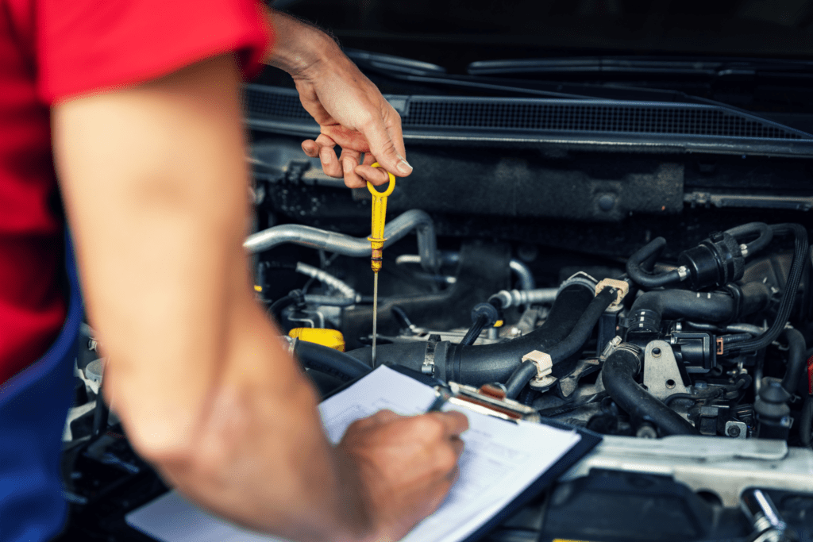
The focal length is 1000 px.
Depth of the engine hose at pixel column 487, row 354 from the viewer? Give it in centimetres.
I'd estimate 129.2 centimetres.

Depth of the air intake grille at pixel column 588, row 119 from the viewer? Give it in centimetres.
I'd estimate 152.6 centimetres.

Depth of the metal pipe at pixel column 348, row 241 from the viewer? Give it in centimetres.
I'd estimate 151.1 centimetres.

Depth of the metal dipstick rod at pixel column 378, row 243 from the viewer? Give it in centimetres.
I'd estimate 129.8 centimetres.

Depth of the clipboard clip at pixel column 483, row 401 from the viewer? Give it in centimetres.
I'd estimate 105.0 centimetres.

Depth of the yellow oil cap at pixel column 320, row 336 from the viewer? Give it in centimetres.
I'd estimate 136.6 centimetres.

